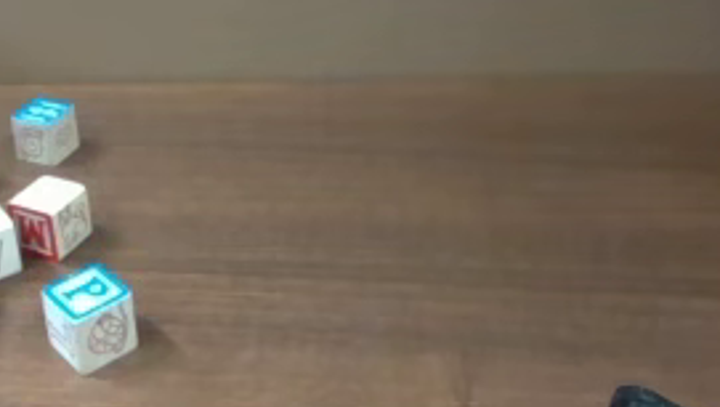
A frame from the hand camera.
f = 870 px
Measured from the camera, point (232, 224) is 18.3 in away.
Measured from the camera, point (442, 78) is 24.8 in away.
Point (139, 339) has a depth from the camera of 15.1 in.
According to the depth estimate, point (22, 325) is 15.2 in from the camera.
